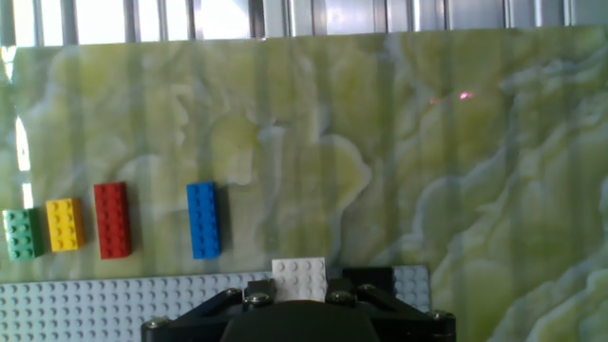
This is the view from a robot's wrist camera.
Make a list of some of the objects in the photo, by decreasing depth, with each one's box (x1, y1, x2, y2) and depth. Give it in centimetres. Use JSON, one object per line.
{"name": "black lego brick", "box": [342, 267, 394, 295], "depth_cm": 27.6}
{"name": "blue lego brick", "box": [186, 182, 220, 259], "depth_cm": 26.8}
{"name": "red lego brick", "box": [94, 182, 132, 259], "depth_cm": 26.6}
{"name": "yellow lego brick", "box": [47, 199, 85, 252], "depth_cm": 26.6}
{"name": "green lego brick", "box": [3, 209, 44, 260], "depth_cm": 26.5}

